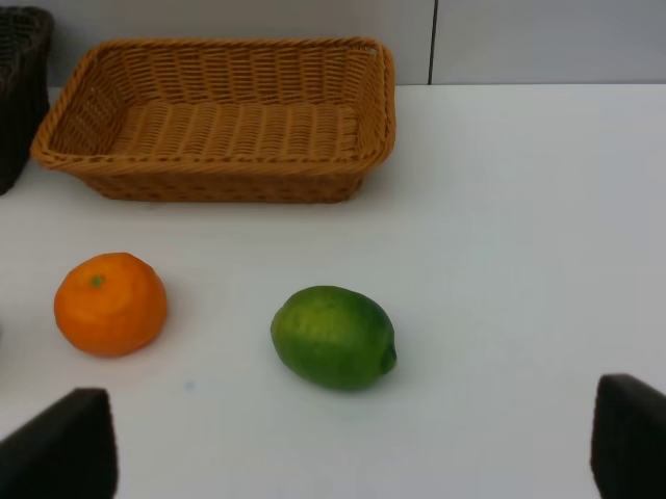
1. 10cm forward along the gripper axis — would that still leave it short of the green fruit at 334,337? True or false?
true
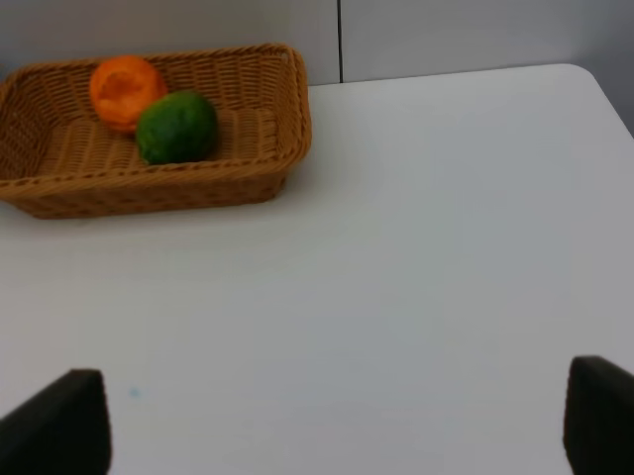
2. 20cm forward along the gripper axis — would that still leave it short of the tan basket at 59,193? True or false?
true
